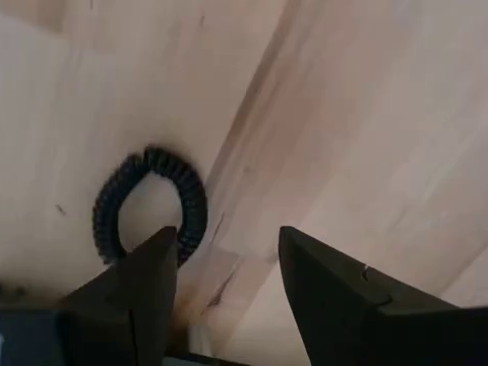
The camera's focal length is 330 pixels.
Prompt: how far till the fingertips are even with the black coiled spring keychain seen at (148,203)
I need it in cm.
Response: 3.4

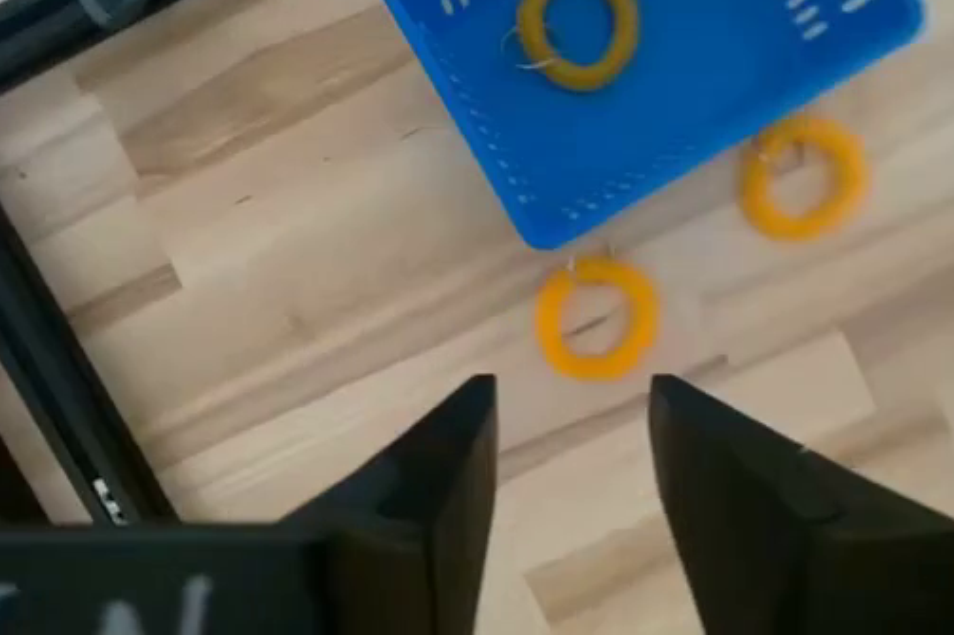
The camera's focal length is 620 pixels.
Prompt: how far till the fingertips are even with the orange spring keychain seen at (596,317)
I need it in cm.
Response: 15.4

